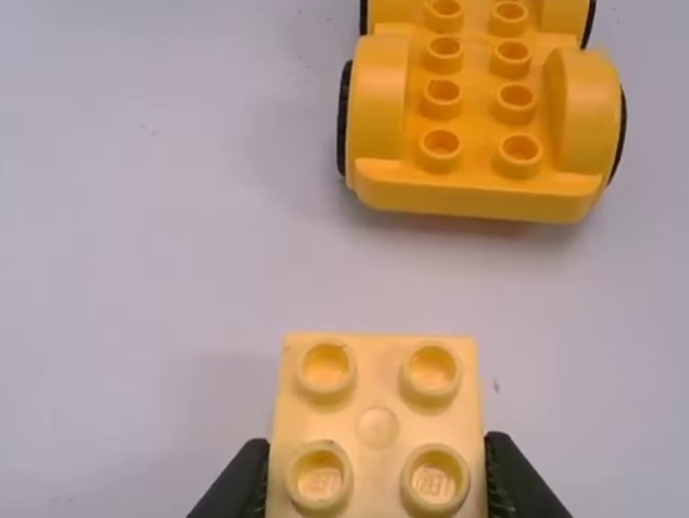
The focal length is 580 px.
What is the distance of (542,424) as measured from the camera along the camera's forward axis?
0.362 ft

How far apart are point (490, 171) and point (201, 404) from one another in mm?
75

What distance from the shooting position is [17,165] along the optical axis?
0.153 m

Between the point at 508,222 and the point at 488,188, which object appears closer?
the point at 488,188

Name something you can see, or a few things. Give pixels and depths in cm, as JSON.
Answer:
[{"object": "yellow two-by-two brick", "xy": [377, 427], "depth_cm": 8.8}]

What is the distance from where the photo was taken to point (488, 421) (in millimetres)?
111

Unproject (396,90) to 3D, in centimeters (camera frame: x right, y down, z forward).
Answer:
(1.1, -3.5, 11.8)

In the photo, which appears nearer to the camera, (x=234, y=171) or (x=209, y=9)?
(x=234, y=171)

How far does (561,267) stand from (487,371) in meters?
0.032

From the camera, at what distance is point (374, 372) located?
3.68 inches

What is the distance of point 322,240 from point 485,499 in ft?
0.237

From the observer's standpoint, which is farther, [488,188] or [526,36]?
[526,36]

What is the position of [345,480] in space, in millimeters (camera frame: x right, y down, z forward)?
(0, 31, 82)

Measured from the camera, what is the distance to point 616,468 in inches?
4.14

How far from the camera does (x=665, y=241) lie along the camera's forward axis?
0.133m

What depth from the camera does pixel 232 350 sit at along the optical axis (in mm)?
121

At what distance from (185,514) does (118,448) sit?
19mm

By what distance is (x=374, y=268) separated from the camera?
13.2 centimetres
